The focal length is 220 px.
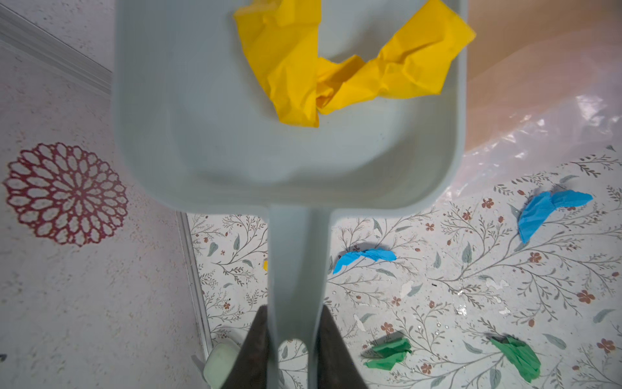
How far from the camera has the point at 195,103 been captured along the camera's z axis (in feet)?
0.289

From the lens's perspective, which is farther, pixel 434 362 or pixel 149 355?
pixel 149 355

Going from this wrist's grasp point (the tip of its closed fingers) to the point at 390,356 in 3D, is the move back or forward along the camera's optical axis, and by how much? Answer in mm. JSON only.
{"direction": "forward", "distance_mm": 263}

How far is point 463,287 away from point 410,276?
0.078 metres

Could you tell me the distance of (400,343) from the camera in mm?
362

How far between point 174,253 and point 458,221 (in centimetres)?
59.4

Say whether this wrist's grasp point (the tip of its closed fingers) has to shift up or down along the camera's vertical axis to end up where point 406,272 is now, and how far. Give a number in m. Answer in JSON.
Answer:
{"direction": "down", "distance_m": 0.078}

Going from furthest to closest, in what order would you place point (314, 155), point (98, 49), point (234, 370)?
point (98, 49)
point (314, 155)
point (234, 370)

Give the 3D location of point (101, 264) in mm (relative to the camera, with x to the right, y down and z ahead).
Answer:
(-331, 115, 378)

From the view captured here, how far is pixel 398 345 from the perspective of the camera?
0.364 meters

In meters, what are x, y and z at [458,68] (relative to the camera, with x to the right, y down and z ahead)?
(0.062, -0.043, 0.081)

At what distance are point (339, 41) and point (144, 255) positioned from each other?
1.718 feet

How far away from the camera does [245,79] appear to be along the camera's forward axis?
91mm

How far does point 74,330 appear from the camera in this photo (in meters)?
0.320

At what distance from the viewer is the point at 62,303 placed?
0.317 meters

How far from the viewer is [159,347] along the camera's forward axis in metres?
0.428

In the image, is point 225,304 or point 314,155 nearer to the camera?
point 314,155

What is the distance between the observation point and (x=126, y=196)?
0.458 metres

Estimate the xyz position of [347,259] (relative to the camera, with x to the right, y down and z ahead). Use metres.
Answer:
(0.101, 0.113, 0.400)

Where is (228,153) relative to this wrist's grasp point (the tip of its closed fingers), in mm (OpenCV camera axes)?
(-26, -67, -3)

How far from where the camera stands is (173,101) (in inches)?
3.34

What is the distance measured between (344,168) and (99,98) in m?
0.602

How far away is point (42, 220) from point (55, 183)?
6.2 cm

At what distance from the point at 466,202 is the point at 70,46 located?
75.5 cm

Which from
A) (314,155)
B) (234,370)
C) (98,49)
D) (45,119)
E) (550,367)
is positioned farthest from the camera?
(98,49)

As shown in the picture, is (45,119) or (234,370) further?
(45,119)

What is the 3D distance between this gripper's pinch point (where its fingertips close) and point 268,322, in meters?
0.021
